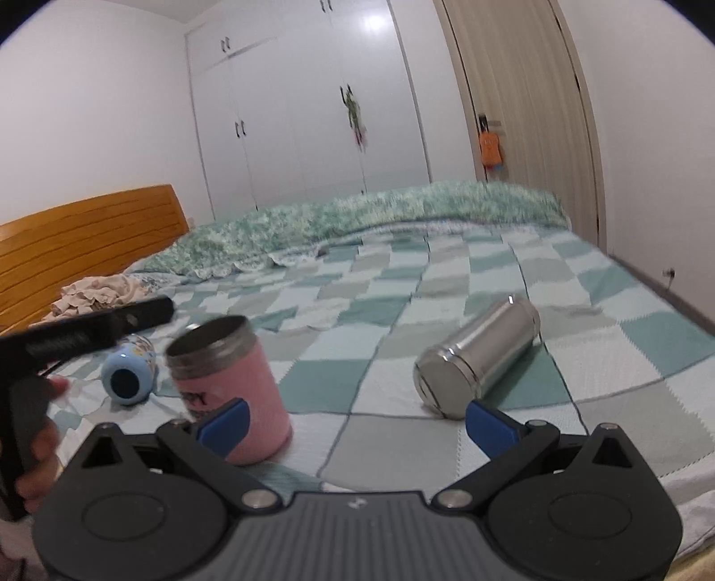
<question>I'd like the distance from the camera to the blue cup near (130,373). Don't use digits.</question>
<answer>thirty-eight centimetres</answer>
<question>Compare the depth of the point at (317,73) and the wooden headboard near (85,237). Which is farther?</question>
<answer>the point at (317,73)</answer>
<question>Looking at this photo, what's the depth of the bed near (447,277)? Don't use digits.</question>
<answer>sixty-three centimetres</answer>
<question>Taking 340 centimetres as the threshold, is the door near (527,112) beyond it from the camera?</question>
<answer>no</answer>
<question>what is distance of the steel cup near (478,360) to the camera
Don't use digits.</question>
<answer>twenty-six centimetres</answer>
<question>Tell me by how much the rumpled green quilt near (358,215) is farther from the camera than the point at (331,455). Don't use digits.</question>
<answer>eighty-two centimetres</answer>
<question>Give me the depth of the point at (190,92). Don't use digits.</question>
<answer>two hundred nine centimetres</answer>
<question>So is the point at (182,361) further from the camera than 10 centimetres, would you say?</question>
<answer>yes</answer>
